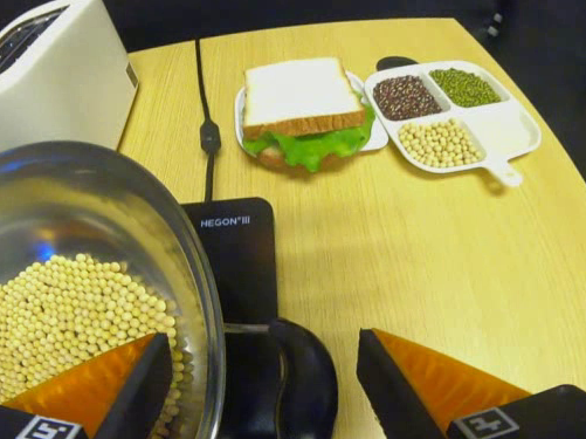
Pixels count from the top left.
Query: Please tell me the depth of the sandwich as seen from the camera. (Unit: cm) No need to be exact. Don't use digits.
Result: Thirty centimetres
Query: need width of the sandwich
(Unit: cm) No need to be exact. Don't use digits.
Result: Eleven centimetres
Query: Where along the depth axis is the white toaster, counting from the camera? (Unit: cm) No need to be exact. Don't use digits.
Result: Twenty-six centimetres
